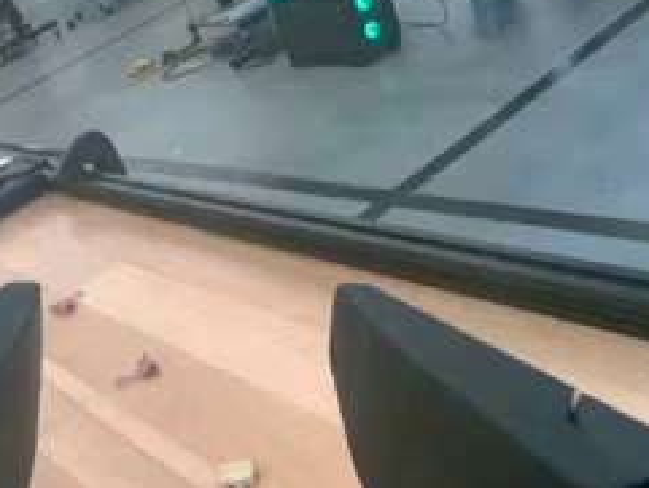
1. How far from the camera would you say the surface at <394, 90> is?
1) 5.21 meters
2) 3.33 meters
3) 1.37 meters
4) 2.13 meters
2
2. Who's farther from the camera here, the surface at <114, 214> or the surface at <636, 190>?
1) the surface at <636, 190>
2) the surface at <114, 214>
1
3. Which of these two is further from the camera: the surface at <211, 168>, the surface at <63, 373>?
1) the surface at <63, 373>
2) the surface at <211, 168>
2
